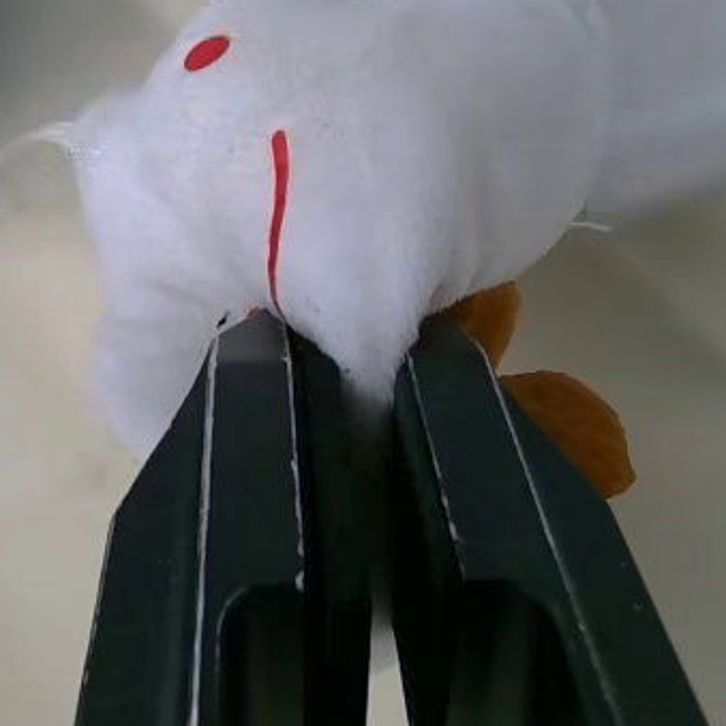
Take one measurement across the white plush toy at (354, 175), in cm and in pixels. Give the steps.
Actual span ~ 6.4 cm
Opposite edges: (93, 235), (604, 118)
Apparent span = sqrt((604 - 93)**2 + (235 - 118)**2) = 524 px
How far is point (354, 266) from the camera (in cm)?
7.8
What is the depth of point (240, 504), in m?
0.06
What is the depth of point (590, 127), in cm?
9.3
